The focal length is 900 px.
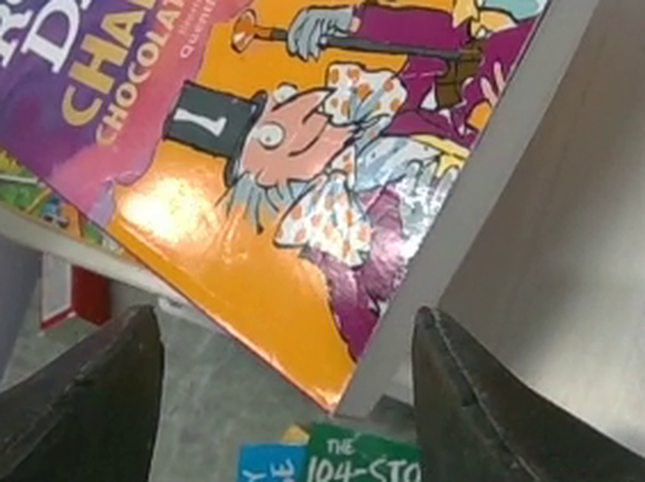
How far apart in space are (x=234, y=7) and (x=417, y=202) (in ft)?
0.257

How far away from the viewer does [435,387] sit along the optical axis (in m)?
0.113

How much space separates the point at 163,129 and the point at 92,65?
1.60 inches

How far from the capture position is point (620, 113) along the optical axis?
201 mm

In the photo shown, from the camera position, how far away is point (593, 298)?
190 mm

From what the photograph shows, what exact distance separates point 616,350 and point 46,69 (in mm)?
177

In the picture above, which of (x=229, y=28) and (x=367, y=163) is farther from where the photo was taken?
(x=229, y=28)

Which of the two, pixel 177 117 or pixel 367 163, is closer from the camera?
pixel 367 163

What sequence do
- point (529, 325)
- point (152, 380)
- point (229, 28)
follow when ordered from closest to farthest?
1. point (152, 380)
2. point (529, 325)
3. point (229, 28)

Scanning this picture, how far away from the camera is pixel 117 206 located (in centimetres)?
22.8

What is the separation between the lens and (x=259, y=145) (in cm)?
20.4

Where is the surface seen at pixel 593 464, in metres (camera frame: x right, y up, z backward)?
(0.025, -0.021, -0.083)

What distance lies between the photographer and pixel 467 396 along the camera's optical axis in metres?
0.103

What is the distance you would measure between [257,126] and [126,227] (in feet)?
0.147

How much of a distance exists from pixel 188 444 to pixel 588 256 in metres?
0.539

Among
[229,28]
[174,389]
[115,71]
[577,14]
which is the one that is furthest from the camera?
[174,389]

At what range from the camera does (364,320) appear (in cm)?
17.6

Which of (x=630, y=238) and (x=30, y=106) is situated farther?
(x=30, y=106)

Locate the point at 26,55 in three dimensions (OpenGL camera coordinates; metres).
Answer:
(-0.090, 0.057, -0.271)

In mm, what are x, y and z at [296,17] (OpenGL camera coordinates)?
(-6, 52, -206)

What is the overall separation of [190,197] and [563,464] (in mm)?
144

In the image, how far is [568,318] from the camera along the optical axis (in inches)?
7.56

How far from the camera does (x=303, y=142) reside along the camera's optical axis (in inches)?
7.72
